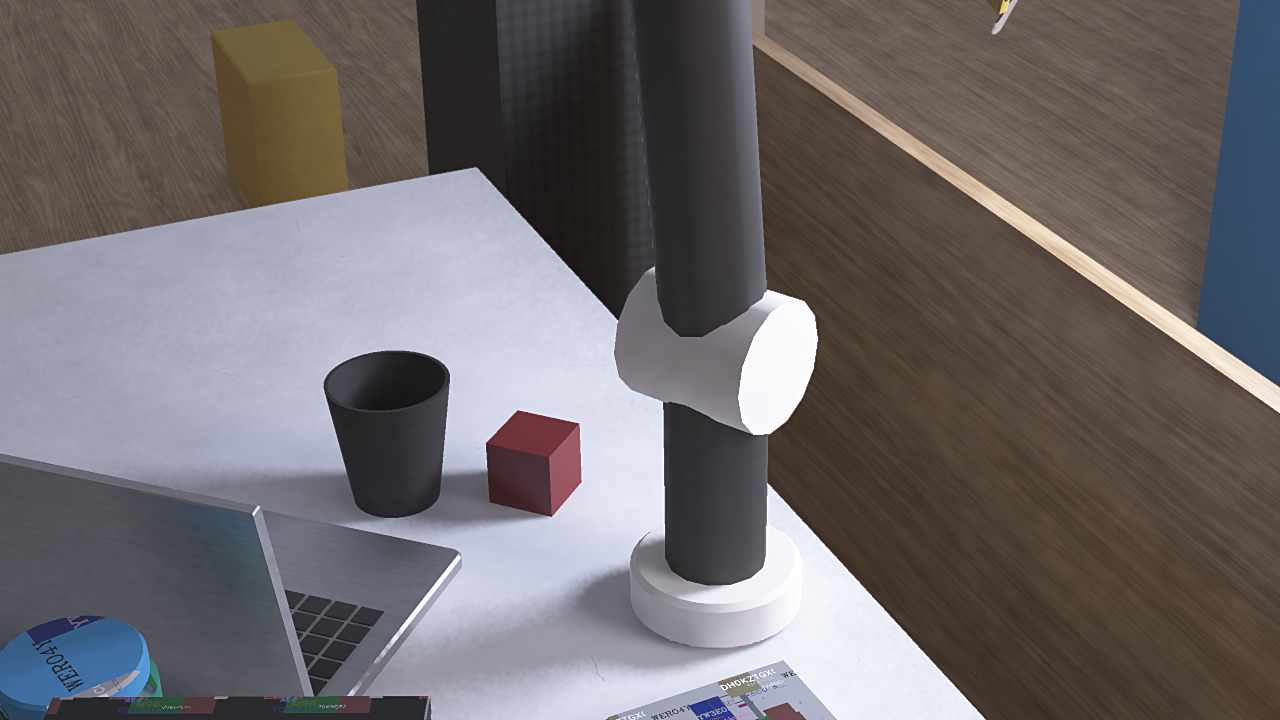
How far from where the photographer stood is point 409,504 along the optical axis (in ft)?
4.561

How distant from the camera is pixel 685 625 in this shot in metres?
1.249

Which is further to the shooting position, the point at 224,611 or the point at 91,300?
the point at 91,300

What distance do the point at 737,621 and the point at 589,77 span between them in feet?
3.023

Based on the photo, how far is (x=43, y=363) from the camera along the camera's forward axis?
5.249 ft

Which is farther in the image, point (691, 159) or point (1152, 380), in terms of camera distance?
point (1152, 380)

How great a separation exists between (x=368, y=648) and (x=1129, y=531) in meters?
0.529

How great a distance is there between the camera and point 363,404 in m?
1.417

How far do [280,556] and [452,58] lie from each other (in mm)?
923

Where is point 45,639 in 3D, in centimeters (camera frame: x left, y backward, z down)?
(31.7, -106.0, 14.9)

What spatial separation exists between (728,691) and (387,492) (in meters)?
0.313

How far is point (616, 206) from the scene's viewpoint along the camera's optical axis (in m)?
2.120

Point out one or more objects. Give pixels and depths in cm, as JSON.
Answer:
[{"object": "laptop", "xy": [212, 582], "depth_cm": 110.6}, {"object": "block", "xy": [534, 463], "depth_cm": 137.6}]

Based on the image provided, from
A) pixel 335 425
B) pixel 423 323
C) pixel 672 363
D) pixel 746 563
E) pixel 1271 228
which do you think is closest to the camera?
pixel 672 363

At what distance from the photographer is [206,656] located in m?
1.155

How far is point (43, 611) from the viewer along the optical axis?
3.889ft

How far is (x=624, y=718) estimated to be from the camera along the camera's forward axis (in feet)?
3.855

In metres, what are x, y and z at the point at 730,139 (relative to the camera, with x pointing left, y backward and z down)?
(-0.050, -1.100, -0.122)
